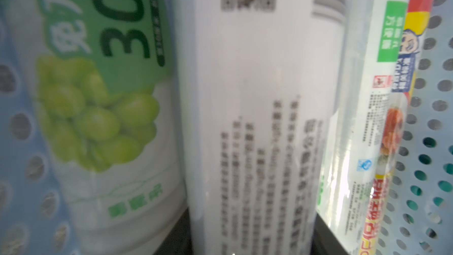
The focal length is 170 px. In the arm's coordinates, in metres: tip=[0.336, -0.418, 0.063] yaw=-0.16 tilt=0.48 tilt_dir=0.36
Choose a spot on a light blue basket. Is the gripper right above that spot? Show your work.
Light blue basket: pixel (444, 144)
Where the gripper would land: (244, 207)
Offset right in the image ≈ 0.161 m
Offset up in the image ≈ 0.016 m
Image right, in the arm's axes = (cos(yaw), sin(yaw)) = (cos(-0.16), sin(-0.16)) = (0.987, -0.159)
Image up, in the arm's axes = (-sin(yaw), cos(yaw)) = (0.159, 0.987)
Move = offset right × image right + offset up × image up = 0.161 × (0.987, -0.159) + 0.016 × (0.159, 0.987) = (0.161, -0.010) m
Goal = tip + move = (0.336, -0.418) + (0.161, -0.010) = (0.497, -0.428) m
Length of the move = √(0.161² + (-0.010)²) = 0.161 m
Lined up (within 0.02 m)? 0.161 ≥ 0.02, so no
